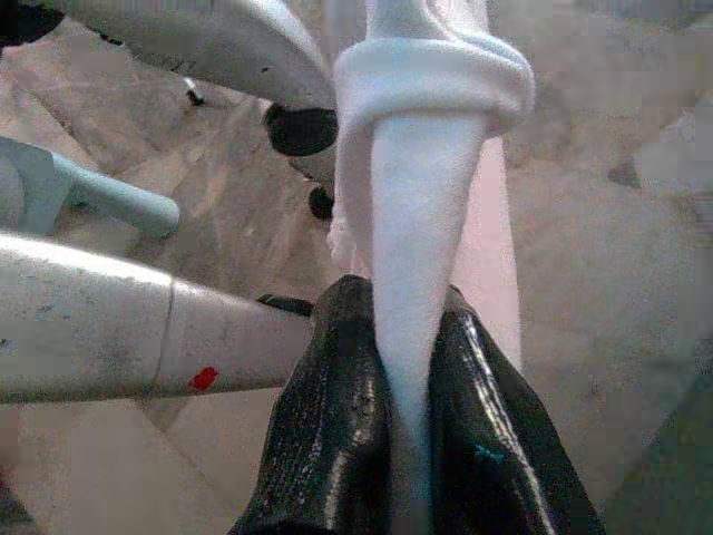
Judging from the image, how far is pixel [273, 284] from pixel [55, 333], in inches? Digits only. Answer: 23.7
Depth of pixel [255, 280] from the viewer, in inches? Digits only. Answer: 33.2
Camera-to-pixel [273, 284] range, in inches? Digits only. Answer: 32.7
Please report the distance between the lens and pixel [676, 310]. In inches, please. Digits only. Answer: 25.6
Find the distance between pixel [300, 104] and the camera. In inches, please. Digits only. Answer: 17.6
